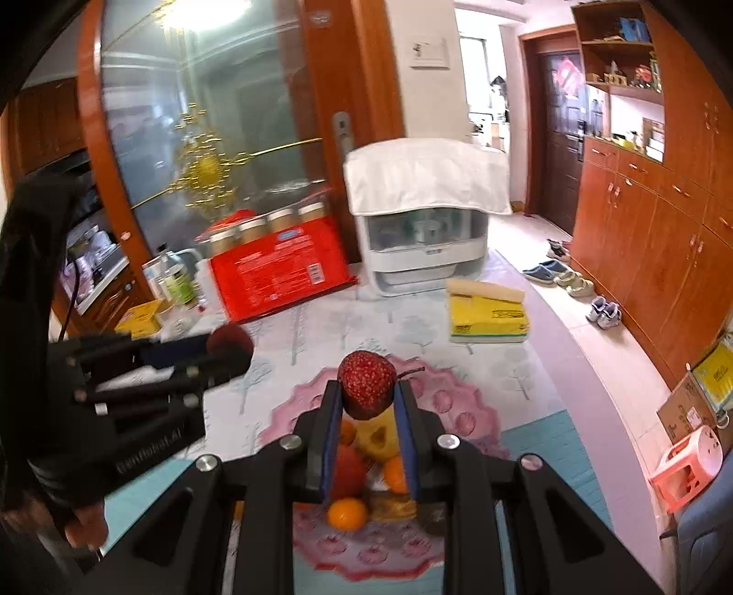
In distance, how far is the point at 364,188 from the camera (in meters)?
0.41

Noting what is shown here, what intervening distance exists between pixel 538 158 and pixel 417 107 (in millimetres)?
2764

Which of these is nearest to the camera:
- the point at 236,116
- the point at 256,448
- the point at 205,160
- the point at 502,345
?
the point at 256,448

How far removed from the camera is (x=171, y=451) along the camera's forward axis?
78 mm

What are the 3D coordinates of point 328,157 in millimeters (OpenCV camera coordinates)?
(-89, -361, 566)

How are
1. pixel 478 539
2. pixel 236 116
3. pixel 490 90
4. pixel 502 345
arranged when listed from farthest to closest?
1. pixel 490 90
2. pixel 236 116
3. pixel 502 345
4. pixel 478 539

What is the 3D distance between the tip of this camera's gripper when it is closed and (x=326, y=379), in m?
0.24

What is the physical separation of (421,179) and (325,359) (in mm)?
342

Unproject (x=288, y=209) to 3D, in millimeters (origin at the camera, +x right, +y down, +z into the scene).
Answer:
(-166, -224, 547)

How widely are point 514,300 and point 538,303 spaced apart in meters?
0.13

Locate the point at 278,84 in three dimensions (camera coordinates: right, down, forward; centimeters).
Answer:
(-20.6, -53.7, 46.1)

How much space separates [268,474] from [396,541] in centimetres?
24.7

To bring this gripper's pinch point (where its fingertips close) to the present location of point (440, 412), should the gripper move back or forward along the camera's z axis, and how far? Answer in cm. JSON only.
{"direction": "forward", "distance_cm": 19.8}

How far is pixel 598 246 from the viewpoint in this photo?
4.611ft

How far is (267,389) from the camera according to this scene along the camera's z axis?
0.43 m

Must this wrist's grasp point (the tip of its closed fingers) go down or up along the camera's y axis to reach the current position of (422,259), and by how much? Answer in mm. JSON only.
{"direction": "up", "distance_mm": 139}

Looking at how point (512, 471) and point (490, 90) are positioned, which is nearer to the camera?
point (512, 471)

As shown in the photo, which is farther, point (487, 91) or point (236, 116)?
point (487, 91)

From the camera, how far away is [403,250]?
491 millimetres

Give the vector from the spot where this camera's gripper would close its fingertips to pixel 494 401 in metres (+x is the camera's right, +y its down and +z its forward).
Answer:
(0.180, 0.087, 0.229)

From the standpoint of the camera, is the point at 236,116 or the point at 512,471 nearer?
the point at 512,471

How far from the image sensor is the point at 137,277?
698mm

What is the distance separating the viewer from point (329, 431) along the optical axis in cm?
8.6

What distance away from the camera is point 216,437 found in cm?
36.5

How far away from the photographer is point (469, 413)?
30.0cm

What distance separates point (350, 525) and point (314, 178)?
68.2 cm

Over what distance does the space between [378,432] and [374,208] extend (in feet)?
1.07
